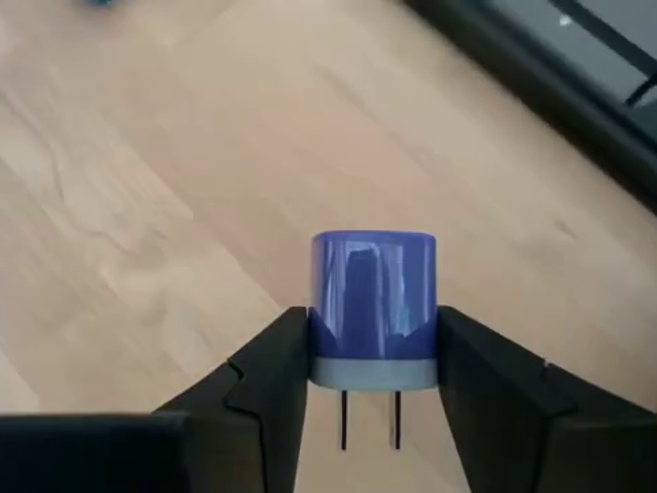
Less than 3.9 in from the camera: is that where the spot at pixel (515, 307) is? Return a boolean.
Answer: false
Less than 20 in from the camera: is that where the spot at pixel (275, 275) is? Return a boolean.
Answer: true
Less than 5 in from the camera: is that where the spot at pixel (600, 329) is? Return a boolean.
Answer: false
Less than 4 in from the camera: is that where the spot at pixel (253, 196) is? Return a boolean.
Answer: false
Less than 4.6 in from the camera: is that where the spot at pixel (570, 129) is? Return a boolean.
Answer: false
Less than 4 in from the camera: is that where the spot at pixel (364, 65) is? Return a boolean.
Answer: false
